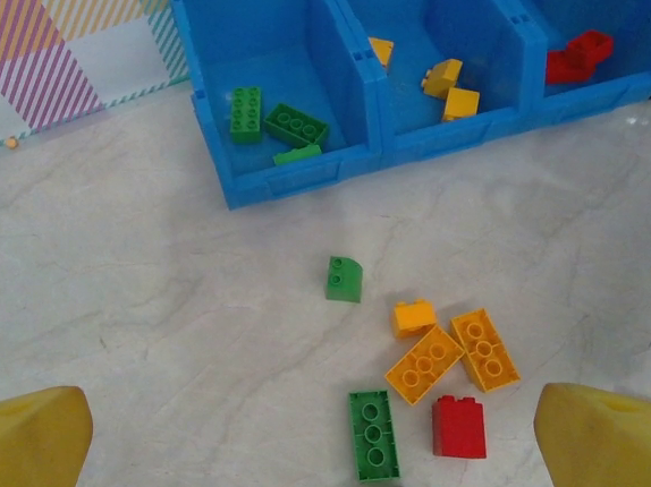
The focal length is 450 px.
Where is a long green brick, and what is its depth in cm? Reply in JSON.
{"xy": [373, 433], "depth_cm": 34.2}
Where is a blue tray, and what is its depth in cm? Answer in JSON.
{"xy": [292, 189], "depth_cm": 43.0}
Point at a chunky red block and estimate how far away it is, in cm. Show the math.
Position in the image: (458, 426)
Edges: (459, 399), (459, 458)
Span in pixels = 458 − 399 = 59 px
Real span ≈ 4.1 cm
Depth = focal length × real span / span in pixels = 450 × 4.1 / 59 = 31.3 cm
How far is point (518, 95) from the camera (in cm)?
42.1
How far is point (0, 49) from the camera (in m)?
0.443
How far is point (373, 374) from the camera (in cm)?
37.9
